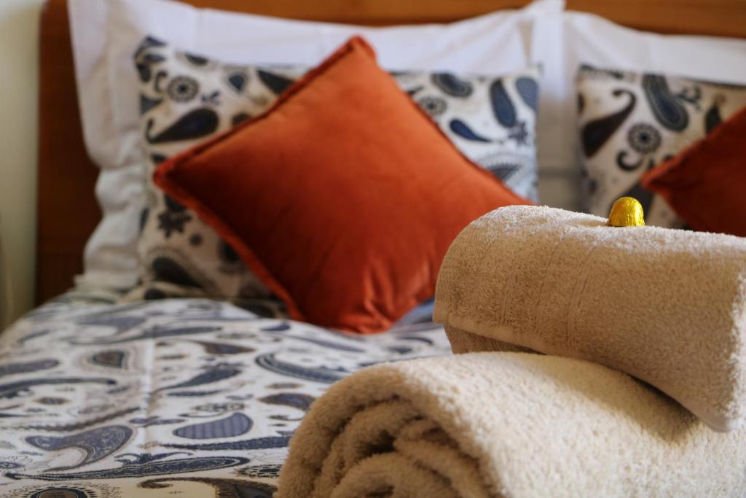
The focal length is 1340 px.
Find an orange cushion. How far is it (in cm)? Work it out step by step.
Position in the image: (339, 195)
Edges: (165, 162), (527, 201)
Size in the image = √((527 - 165)² + (201 - 162)²) = 364 px
Real size ≈ 56.6 cm
Distance = focal length × real size / size in the image = 1340 × 56.6 / 364 = 208.4 cm
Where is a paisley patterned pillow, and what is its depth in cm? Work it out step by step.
Position in the image: (248, 93)
Edges: (147, 180), (535, 102)
Size in the image = √((535 - 147)² + (180 - 102)²) = 396 px
Real size ≈ 67.5 cm
Distance = focal length × real size / size in the image = 1340 × 67.5 / 396 = 228.4 cm
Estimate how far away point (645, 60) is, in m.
2.554
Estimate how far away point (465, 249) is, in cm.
130.0
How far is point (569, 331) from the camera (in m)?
1.235
